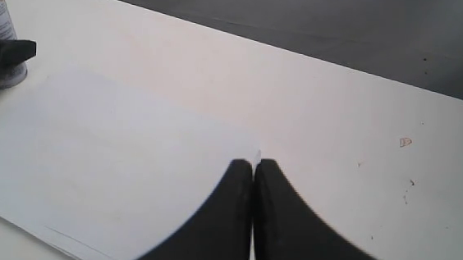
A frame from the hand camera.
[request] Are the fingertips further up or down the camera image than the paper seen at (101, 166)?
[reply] down
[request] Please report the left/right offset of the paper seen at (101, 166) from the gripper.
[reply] 0.163 metres left
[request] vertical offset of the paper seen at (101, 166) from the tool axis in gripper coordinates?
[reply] 0.161 metres down
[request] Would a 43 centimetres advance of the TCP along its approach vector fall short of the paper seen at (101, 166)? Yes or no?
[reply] no
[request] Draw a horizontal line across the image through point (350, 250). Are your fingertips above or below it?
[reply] above
